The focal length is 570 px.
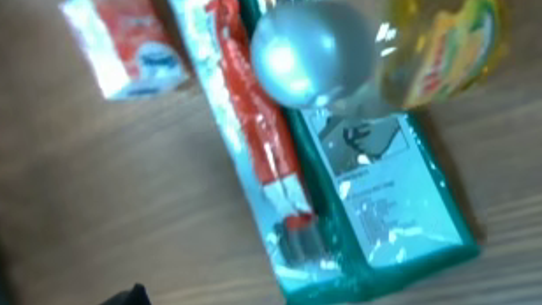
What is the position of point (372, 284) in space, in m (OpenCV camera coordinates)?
(0.061, 0.078, 0.339)

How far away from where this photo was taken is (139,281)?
0.484 meters

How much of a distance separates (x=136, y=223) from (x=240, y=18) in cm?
20.1

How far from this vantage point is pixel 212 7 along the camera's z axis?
1.175ft

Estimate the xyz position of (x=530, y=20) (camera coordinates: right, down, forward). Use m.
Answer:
(0.128, -0.065, 0.263)

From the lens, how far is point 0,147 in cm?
55.8

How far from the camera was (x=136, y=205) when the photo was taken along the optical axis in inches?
18.36

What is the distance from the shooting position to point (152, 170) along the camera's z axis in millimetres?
447

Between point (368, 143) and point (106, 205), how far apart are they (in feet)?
0.840

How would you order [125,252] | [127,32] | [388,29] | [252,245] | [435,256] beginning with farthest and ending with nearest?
[125,252] → [252,245] → [127,32] → [435,256] → [388,29]

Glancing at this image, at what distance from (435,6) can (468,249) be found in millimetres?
157

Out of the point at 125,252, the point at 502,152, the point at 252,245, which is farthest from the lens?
the point at 125,252

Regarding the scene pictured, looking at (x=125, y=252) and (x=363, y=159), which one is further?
(x=125, y=252)

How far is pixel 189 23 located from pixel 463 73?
8.03 inches

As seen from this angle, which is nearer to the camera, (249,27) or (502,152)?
(502,152)

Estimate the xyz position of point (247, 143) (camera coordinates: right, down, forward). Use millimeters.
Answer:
(-13, -6, 359)

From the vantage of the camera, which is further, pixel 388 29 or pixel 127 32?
pixel 127 32

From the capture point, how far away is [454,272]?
0.318m

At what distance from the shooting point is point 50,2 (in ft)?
1.563

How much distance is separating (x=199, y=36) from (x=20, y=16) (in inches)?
8.20

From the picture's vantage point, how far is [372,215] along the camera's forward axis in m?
0.325

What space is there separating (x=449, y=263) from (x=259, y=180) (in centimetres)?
12.3

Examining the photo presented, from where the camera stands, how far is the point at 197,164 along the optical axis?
41.8 centimetres
